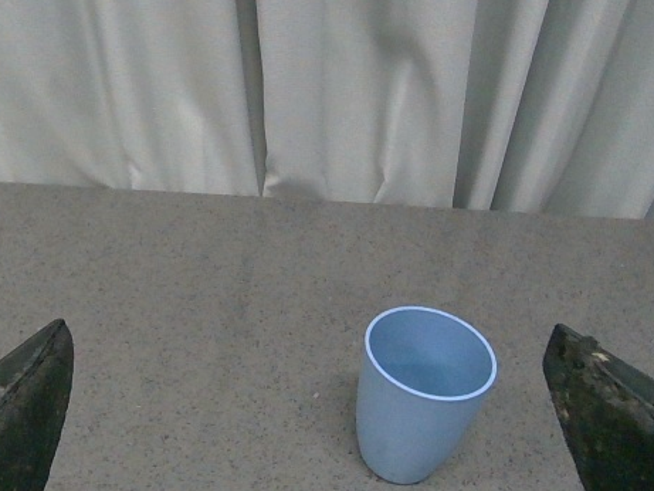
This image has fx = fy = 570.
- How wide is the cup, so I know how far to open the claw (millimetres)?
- The real-world width of the cup is close to 72 millimetres.
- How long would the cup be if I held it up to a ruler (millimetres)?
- The estimate for the length of the cup is 116 millimetres.
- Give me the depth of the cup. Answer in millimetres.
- In camera coordinates, the cup has a depth of 318 millimetres.
